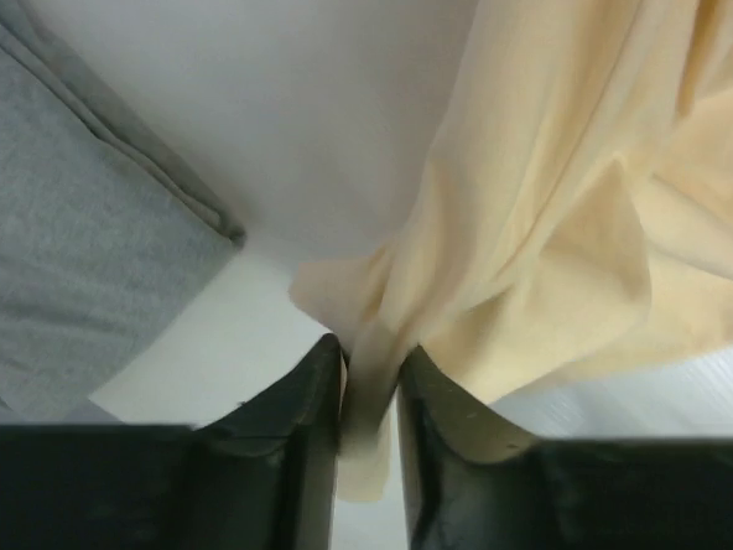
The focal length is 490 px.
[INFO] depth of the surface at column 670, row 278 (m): 0.268
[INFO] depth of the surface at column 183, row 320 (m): 0.325
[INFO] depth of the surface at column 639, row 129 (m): 0.220
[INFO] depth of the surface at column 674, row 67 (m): 0.211
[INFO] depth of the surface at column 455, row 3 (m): 0.231
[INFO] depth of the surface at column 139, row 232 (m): 0.263
